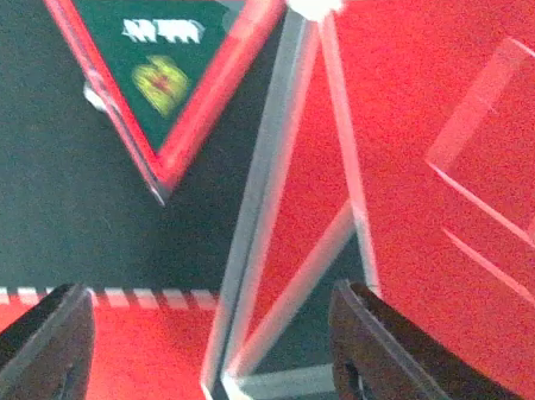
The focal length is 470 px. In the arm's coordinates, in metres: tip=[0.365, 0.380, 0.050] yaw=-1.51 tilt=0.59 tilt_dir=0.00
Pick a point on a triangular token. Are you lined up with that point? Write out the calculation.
Triangular token: pixel (164, 49)
Spot straight below the gripper: (207, 289)
Gap right in the picture ≈ -0.011 m
Gap up in the picture ≈ 0.063 m
Picture right, in the arm's axes = (cos(yaw), sin(yaw)) = (cos(-1.51), sin(-1.51)) = (0.061, -0.998)
Picture up, in the arm's axes = (-sin(yaw), cos(yaw)) = (0.998, 0.061)
Move = gap right × picture right + gap up × picture up = -0.011 × (0.061, -0.998) + 0.063 × (0.998, 0.061) = (0.062, 0.015) m
Target = tip + move = (0.365, 0.380) + (0.062, 0.015) = (0.427, 0.395) m
Distance to move = √(0.062² + 0.015²) = 0.064 m
Lined up (within 0.02 m)? 0.064 ≥ 0.02, so no
